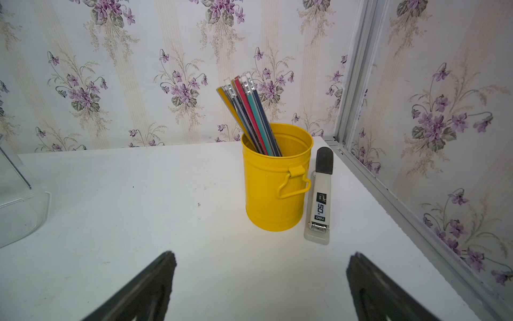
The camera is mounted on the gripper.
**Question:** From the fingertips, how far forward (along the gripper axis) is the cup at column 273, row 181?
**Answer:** 4.7 in

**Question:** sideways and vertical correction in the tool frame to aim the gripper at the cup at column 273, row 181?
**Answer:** Right: 0.7 in, then down: 1.2 in

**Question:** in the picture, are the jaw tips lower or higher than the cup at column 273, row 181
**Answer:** Lower

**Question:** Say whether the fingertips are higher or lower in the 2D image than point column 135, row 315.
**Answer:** Higher

